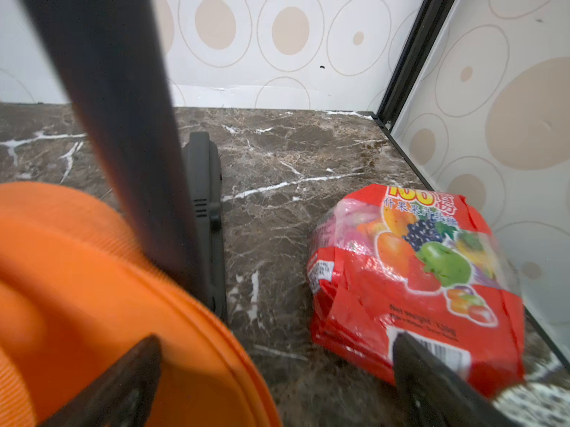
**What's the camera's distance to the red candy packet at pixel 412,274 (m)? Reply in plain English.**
Along the camera's viewing axis, the red candy packet at pixel 412,274 is 0.176 meters out.

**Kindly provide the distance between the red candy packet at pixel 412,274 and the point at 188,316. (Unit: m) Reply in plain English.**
The point at 188,316 lies at a distance from the red candy packet at pixel 412,274 of about 0.159 meters.

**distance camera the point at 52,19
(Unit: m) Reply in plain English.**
The point at 52,19 has a depth from the camera of 0.039 meters.

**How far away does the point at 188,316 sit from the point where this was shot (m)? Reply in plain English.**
The point at 188,316 appears at a camera distance of 0.076 meters.

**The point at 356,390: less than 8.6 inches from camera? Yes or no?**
yes

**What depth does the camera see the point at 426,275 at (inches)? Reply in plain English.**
The distance between the lens and the point at 426,275 is 7.0 inches.

